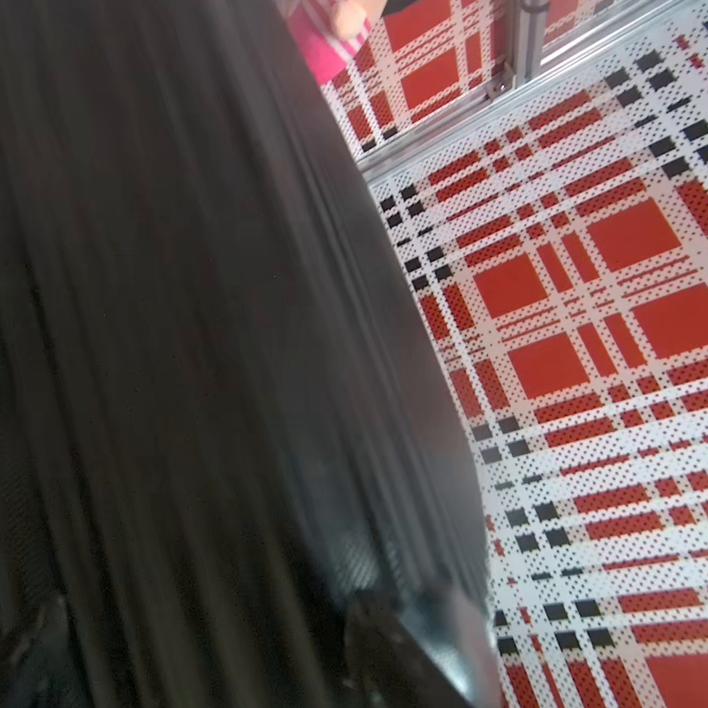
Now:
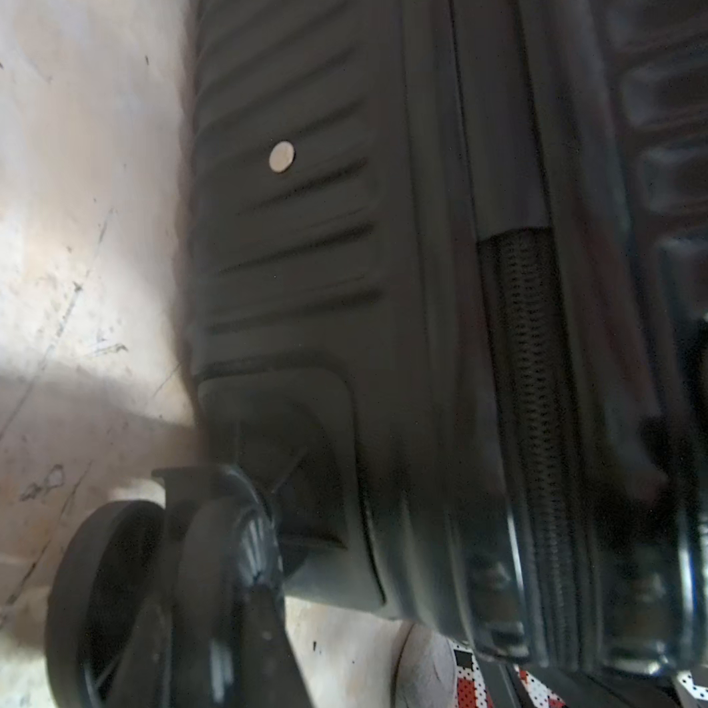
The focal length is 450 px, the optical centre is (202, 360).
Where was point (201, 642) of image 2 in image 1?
moved
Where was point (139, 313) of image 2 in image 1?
out of view
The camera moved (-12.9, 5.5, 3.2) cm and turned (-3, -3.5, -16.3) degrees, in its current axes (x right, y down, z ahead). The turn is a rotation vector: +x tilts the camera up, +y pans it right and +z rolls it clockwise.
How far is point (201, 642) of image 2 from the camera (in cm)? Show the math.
Match in image 1: it moved, so can't triangulate
Estimated depth ≈ 7.8 cm
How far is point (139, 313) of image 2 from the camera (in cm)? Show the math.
Match in image 1: out of view, so can't triangulate
Estimated depth ≈ 16.6 cm
